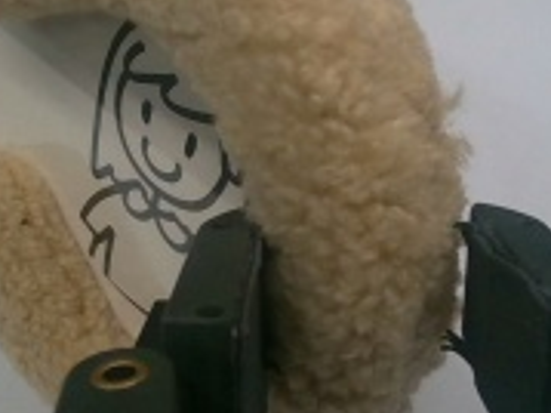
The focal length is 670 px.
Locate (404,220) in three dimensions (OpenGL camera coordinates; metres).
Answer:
(0.017, -0.002, -0.086)

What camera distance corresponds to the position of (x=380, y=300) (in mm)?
87

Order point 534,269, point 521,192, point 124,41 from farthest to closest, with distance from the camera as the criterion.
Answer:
point 521,192
point 124,41
point 534,269

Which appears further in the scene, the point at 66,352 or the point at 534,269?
the point at 66,352

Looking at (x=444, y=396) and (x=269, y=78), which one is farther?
(x=444, y=396)

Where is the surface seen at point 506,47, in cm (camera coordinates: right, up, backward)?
(10.3, 7.0, -29.3)

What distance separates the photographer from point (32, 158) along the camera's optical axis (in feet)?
0.545

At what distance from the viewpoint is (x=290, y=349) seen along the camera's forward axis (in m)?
0.092

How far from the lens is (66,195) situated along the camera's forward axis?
163 mm

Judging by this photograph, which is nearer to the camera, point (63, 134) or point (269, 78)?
point (269, 78)

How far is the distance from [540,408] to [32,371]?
123 mm

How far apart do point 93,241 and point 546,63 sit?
0.716 feet

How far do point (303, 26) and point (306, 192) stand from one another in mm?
20

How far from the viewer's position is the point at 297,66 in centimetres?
8.2

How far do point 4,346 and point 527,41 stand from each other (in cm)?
25.0

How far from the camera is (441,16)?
0.304m

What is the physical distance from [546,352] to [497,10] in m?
0.273

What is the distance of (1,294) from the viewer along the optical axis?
0.521 ft

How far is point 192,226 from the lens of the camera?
13.1 centimetres

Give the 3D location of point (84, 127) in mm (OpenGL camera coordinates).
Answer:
(-41, 17, -146)

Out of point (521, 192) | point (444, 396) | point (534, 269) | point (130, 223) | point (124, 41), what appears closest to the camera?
point (534, 269)

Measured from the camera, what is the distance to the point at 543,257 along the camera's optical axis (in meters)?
0.085
